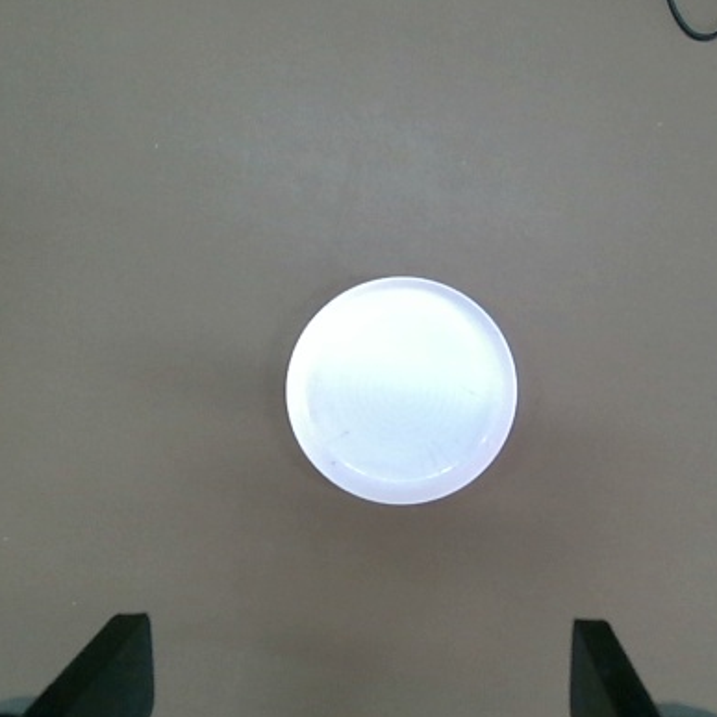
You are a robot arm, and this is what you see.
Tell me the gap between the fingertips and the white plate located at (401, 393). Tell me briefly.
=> The distance from the fingertips to the white plate located at (401, 393) is 43 centimetres.
